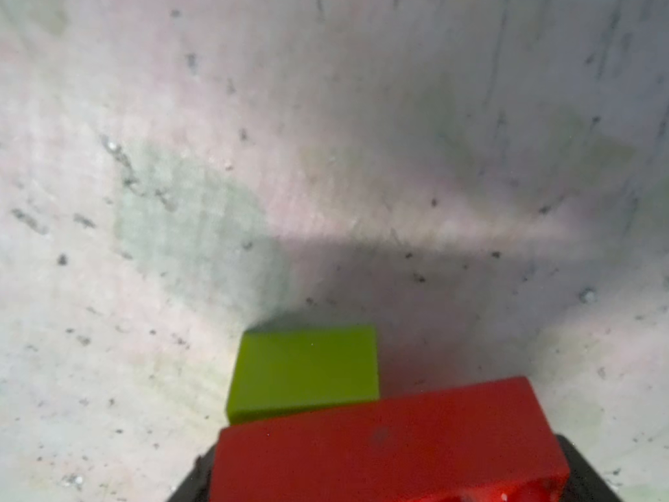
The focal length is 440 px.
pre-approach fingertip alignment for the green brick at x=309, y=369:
0.6 inches left, 0.9 inches up
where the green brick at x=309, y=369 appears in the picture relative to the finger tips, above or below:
above
